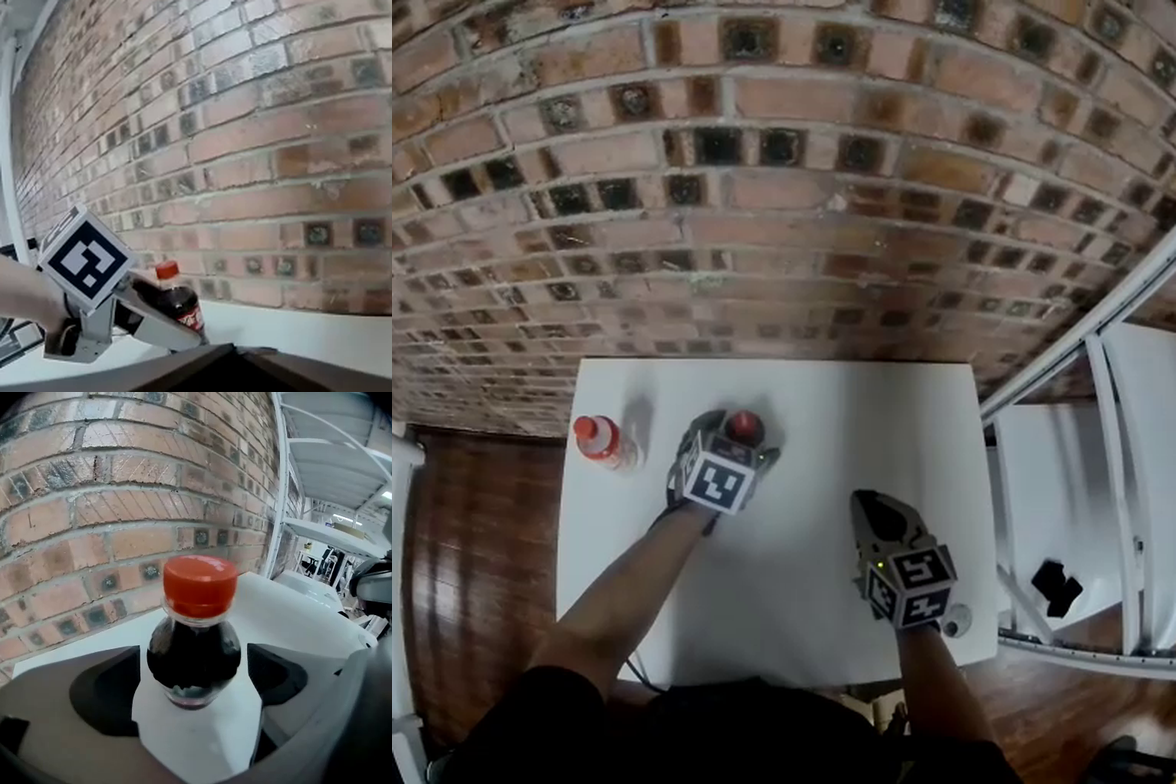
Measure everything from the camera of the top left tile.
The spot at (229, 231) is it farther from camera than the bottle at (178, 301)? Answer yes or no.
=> Yes.
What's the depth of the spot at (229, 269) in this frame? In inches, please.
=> 16.4 inches.
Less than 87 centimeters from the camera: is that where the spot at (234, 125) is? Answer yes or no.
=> Yes.
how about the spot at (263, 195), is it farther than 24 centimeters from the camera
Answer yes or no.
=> Yes.
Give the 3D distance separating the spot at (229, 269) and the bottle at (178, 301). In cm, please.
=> 19.9 centimeters.
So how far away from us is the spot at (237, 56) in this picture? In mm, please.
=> 371 millimeters.
